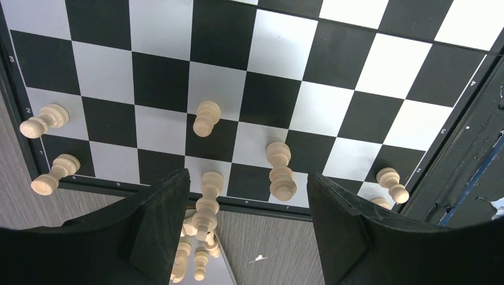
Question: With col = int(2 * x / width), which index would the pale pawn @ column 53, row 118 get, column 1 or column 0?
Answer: column 0

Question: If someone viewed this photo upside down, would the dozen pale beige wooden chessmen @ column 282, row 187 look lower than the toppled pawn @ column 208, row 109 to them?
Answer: no

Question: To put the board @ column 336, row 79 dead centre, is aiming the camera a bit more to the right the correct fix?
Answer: yes

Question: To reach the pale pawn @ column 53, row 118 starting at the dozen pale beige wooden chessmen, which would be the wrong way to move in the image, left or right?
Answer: right

